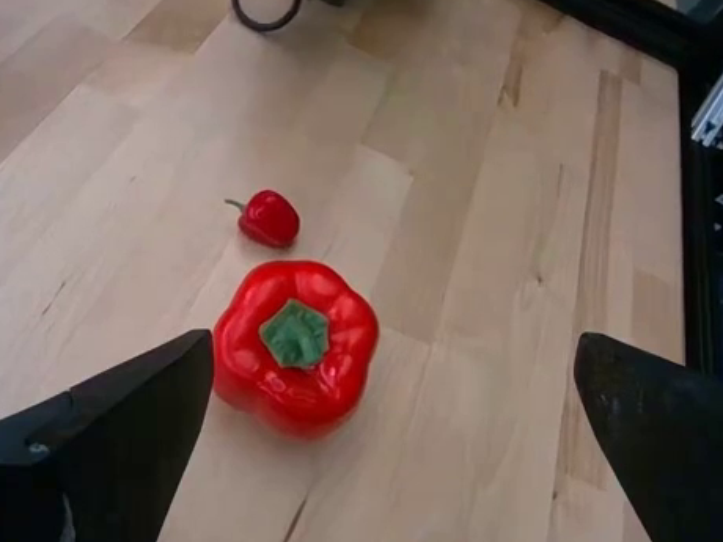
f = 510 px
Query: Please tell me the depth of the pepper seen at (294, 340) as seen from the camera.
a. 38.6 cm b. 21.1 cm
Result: b. 21.1 cm
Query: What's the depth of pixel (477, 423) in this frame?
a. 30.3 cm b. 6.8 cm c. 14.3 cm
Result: a. 30.3 cm
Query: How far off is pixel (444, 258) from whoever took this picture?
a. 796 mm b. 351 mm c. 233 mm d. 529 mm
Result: b. 351 mm
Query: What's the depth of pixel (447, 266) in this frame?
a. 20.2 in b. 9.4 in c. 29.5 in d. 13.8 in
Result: d. 13.8 in
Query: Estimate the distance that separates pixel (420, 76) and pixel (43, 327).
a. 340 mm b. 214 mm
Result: a. 340 mm
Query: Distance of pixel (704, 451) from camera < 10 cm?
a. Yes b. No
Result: a. Yes
